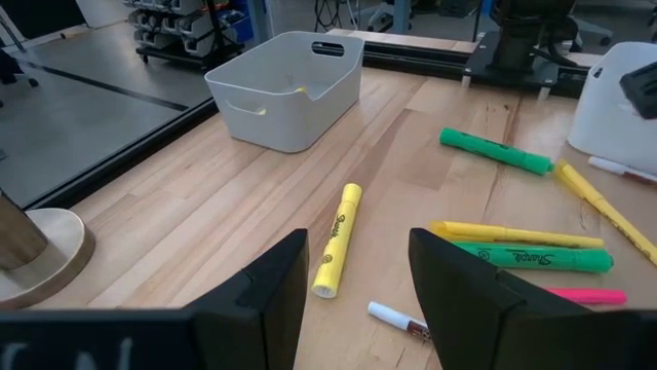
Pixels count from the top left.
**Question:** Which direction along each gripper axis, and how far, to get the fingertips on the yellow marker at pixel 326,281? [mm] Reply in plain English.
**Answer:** 14 millimeters to the left, 95 millimeters down and 114 millimeters forward from the fingertips.

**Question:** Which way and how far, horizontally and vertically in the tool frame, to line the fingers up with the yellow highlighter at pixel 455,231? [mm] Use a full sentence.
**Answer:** Move the gripper 96 millimeters to the right and 77 millimeters down.

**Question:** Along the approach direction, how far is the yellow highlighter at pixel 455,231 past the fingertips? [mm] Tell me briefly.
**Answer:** Around 159 millimeters forward.

